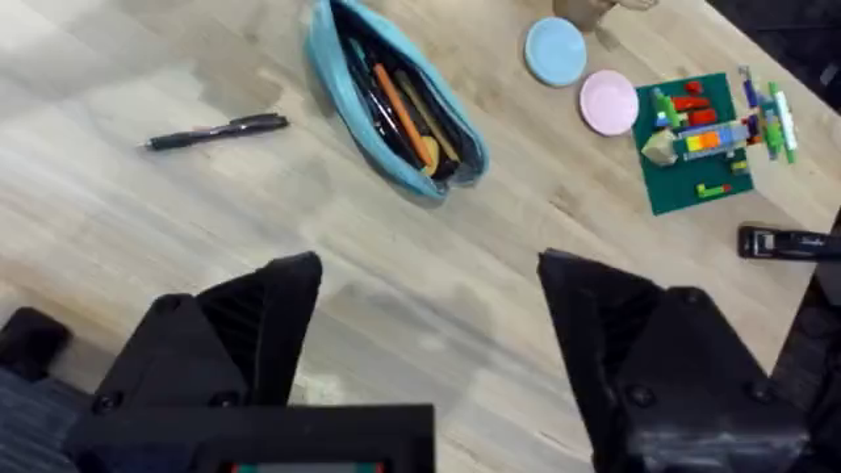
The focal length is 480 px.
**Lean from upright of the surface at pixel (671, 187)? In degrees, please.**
roughly 88°

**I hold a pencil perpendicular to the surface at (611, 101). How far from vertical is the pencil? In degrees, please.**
roughly 4°

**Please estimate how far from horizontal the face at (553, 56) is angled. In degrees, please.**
roughly 3°

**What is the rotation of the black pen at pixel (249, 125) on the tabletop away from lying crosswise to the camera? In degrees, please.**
roughly 15°

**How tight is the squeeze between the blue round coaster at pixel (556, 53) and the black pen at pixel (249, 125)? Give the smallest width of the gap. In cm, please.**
roughly 28cm

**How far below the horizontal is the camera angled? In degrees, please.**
roughly 76°

